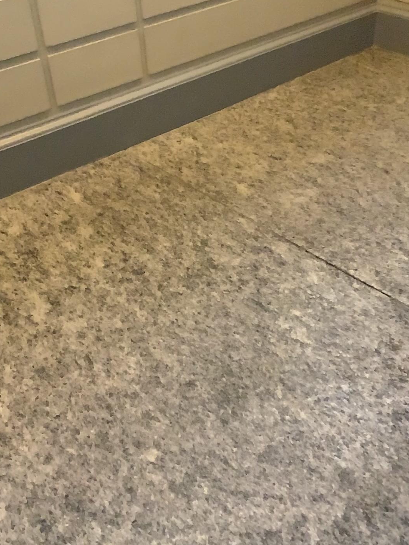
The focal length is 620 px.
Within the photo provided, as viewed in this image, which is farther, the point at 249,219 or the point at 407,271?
the point at 249,219

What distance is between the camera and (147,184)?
3.34 meters

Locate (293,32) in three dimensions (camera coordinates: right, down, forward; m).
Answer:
(0.61, -1.63, 4.23)

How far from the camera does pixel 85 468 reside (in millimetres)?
1955

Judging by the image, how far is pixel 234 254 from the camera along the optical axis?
2820 mm

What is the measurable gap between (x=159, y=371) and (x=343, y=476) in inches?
29.6

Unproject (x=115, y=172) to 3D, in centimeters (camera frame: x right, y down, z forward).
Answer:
(-49, -55, 344)

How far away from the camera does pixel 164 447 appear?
79.0 inches

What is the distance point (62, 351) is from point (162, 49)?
2.02 meters

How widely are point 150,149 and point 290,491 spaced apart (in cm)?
233

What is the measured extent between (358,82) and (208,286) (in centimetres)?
244

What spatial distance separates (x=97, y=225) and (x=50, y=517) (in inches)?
60.8

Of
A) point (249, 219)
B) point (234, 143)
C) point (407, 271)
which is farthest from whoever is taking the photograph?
point (234, 143)

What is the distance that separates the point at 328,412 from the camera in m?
2.09

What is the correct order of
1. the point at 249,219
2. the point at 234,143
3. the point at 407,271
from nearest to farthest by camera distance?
the point at 407,271, the point at 249,219, the point at 234,143

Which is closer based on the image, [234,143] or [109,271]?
[109,271]

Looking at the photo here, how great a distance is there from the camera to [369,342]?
7.69ft

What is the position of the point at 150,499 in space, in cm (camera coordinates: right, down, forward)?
(-16, 68, 186)

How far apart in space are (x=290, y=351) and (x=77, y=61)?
6.37ft

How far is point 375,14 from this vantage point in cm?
469

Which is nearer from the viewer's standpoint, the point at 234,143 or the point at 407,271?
the point at 407,271

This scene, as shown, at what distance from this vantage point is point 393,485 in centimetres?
186

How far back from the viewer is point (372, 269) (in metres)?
2.70
